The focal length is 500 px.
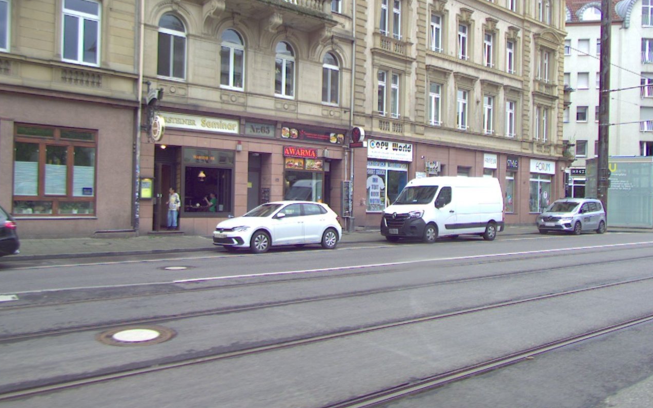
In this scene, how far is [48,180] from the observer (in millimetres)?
14727

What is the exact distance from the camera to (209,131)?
59.2 ft

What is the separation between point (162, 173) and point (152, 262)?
881 cm

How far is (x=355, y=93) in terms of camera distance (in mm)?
22462

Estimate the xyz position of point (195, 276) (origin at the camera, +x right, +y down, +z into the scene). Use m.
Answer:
(-2.27, 1.19, 8.61)

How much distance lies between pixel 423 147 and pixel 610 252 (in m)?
12.3

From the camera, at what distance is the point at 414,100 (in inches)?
986

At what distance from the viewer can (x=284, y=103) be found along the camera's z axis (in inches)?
795

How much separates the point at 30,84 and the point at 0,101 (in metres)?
0.92

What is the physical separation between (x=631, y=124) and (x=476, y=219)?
34.8m

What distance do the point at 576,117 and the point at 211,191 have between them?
3954 cm

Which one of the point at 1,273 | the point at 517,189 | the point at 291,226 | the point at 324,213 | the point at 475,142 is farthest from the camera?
the point at 517,189

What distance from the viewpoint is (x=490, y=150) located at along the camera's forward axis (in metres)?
29.2

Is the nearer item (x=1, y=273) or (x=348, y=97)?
(x=1, y=273)

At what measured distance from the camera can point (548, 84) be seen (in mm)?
33171

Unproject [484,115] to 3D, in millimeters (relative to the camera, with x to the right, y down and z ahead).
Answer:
(9062, -4929, 29851)

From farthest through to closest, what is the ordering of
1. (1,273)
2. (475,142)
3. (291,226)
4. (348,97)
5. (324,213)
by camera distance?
(475,142), (348,97), (324,213), (291,226), (1,273)

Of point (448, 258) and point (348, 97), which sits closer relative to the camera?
point (448, 258)

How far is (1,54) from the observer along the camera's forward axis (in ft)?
44.8

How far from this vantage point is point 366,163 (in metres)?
23.3

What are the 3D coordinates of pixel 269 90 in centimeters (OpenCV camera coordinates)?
(-227, -426, 1963)

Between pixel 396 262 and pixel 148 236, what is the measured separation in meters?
8.81
